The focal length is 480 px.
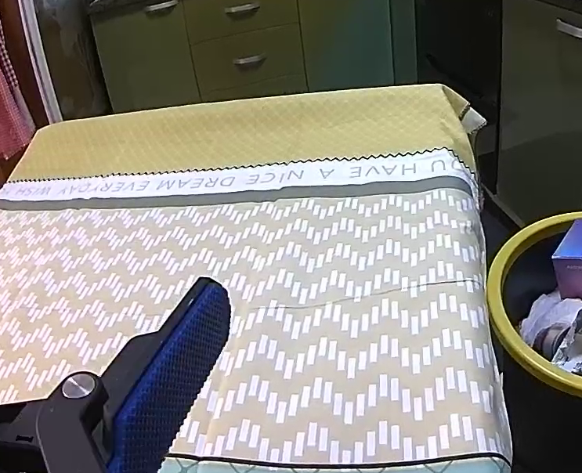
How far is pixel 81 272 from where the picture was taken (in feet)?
1.465

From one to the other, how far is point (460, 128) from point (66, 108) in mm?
1356

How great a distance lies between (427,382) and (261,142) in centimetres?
38.1

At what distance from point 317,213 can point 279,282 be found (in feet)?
0.304

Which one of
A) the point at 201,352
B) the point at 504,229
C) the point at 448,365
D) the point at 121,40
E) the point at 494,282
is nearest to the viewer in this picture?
the point at 201,352

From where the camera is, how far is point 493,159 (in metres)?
1.381

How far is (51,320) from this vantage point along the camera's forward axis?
396 mm

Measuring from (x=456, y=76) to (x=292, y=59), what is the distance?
0.756 m

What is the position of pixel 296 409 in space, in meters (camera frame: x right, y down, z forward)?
(-0.001, 0.110, 0.295)

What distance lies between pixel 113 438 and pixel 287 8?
1.977m

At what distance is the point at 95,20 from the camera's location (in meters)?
1.718

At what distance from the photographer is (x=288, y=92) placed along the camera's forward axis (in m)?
2.027

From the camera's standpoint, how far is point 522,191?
126.8cm

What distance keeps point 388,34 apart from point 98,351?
192.2cm

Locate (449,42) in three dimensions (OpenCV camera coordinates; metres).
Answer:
(0.507, -0.636, 1.435)

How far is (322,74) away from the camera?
2000 millimetres

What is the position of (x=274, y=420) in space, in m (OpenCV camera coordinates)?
(-0.015, 0.116, 0.292)

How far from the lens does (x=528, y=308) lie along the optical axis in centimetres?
45.8

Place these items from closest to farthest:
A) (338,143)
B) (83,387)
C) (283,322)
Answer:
1. (83,387)
2. (283,322)
3. (338,143)

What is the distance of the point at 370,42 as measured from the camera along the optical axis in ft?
6.365

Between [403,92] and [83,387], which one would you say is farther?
[403,92]

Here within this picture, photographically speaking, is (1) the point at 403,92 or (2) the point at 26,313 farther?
(1) the point at 403,92
